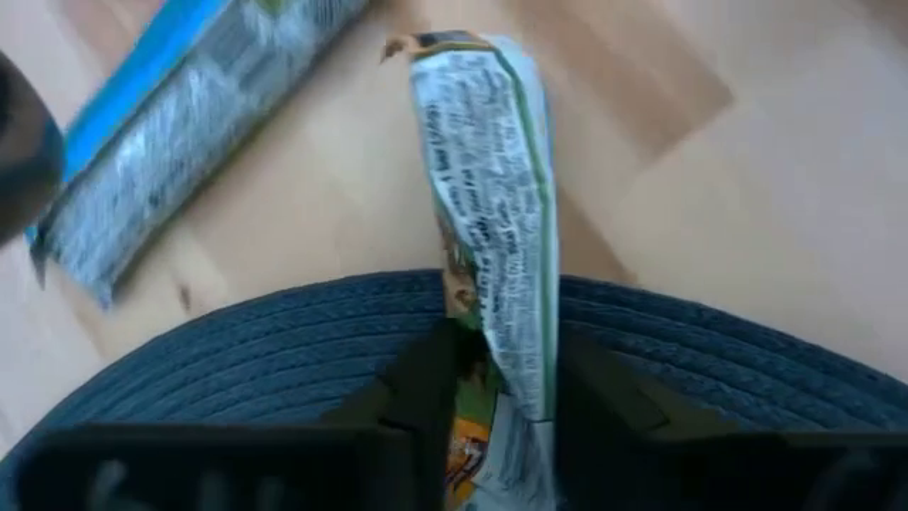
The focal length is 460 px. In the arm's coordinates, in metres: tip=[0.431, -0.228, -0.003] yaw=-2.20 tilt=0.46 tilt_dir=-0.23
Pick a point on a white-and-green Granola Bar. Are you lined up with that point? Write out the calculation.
White-and-green Granola Bar: at (493, 242)
Where the gripper would land: (500, 339)
Gap right in the picture ≈ 0.002 m
Gap up in the picture ≈ 0.021 m
Picture right, in the arm's axes = (cos(yaw), sin(yaw)) = (cos(-2.20), sin(-2.20)) = (-0.589, -0.808)
Picture up, in the arm's axes = (-sin(yaw), cos(yaw)) = (0.808, -0.589)
Move = gap right × picture right + gap up × picture up = 0.002 × (-0.589, -0.808) + 0.021 × (0.808, -0.589) = (0.016, -0.014) m
Goal = tip + move = (0.431, -0.228) + (0.016, -0.014) = (0.447, -0.242) m
Length of the move = √(0.016² + (-0.014)²) = 0.021 m
Lined up (within 0.02 m)? 0.021 ≥ 0.02, so no
